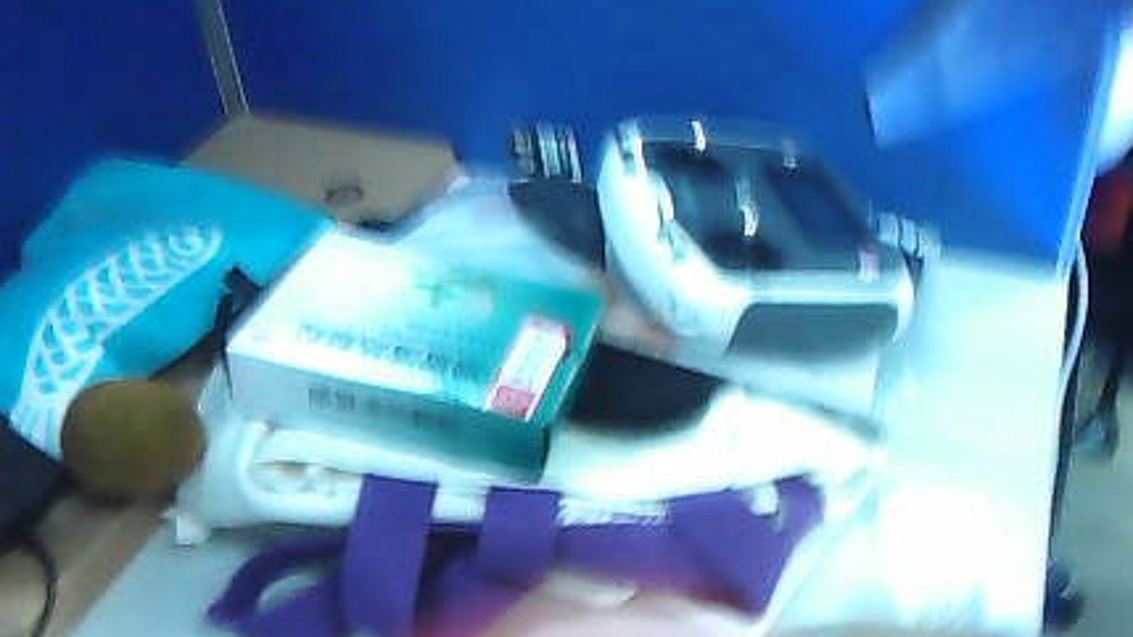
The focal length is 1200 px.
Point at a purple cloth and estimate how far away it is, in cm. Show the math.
Pixel: (418, 585)
Edge pixels: (236, 572), (780, 575)
Span in pixels = √((780 − 236)² + (575 − 572)²) = 544 px
Actual span ≈ 24.5 cm
Distance from the camera = focal length × actual span / span in pixels = 1200 × 24.5 / 544 = 54.0 cm
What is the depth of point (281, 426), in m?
0.557
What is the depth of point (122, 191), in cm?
69.3
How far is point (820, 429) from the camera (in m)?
0.615
